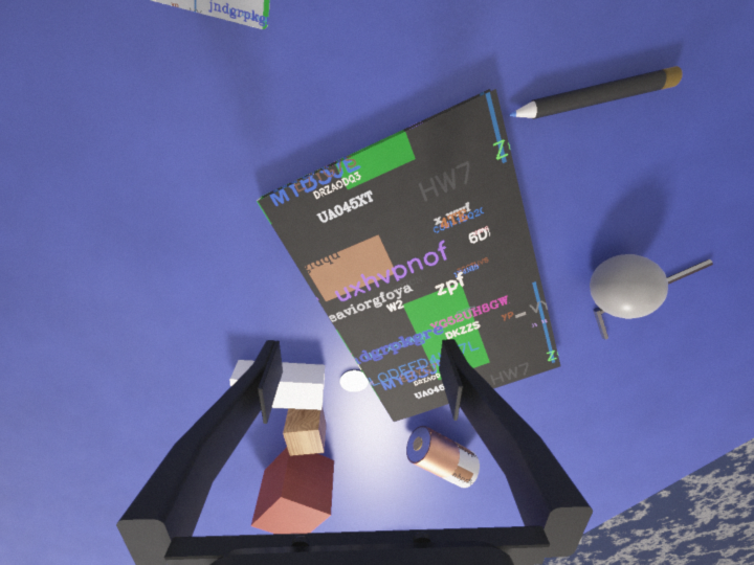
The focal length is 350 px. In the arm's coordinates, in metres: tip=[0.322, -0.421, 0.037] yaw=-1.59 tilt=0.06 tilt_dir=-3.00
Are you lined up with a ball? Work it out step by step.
Ball: at (628, 286)
Going straight down, the gripper lands at: (360, 296)
Gap right in the image ≈ 0.166 m
Gap up in the image ≈ 0.021 m
Image right, in the arm's axes = (cos(yaw), sin(yaw)) = (cos(-1.59), sin(-1.59)) = (-0.019, -1.000)
Image up, in the arm's axes = (-sin(yaw), cos(yaw)) = (1.000, -0.019)
Move = gap right × image right + gap up × image up = 0.166 × (-0.019, -1.000) + 0.021 × (1.000, -0.019) = (0.018, -0.166) m
New position = tip + move = (0.322, -0.421) + (0.018, -0.166) = (0.340, -0.587) m
Length of the move = √(0.018² + (-0.166)²) = 0.167 m
Lined up (within 0.02 m)? 0.167 ≥ 0.02, so no
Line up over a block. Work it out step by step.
Block: at (293, 384)
Going straight down, the gripper lands at: (360, 296)
Gap right in the image ≈ -0.051 m
Gap up in the image ≈ -0.070 m
Image right, in the arm's axes = (cos(yaw), sin(yaw)) = (cos(-1.59), sin(-1.59)) = (-0.019, -1.000)
Image up, in the arm's axes = (-sin(yaw), cos(yaw)) = (1.000, -0.019)
Move = gap right × image right + gap up × image up = -0.051 × (-0.019, -1.000) + (-0.070) × (1.000, -0.019) = (-0.069, 0.052) m
New position = tip + move = (0.322, -0.421) + (-0.069, 0.052) = (0.253, -0.369) m
Length of the move = √((-0.069)² + 0.052²) = 0.086 m
Lined up already (within 0.02 m)? 0.086 ≥ 0.02, so no
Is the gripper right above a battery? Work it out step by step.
Battery: at (442, 456)
Going straight down, the gripper lands at: (360, 296)
Gap right in the image ≈ 0.069 m
Gap up in the image ≈ -0.151 m
Image right, in the arm's axes = (cos(yaw), sin(yaw)) = (cos(-1.59), sin(-1.59)) = (-0.019, -1.000)
Image up, in the arm's axes = (-sin(yaw), cos(yaw)) = (1.000, -0.019)
Move = gap right × image right + gap up × image up = 0.069 × (-0.019, -1.000) + (-0.151) × (1.000, -0.019) = (-0.152, -0.066) m
New position = tip + move = (0.322, -0.421) + (-0.152, -0.066) = (0.170, -0.487) m
Length of the move = √((-0.152)² + (-0.066)²) = 0.166 m
Lined up (within 0.02 m)? 0.166 ≥ 0.02, so no
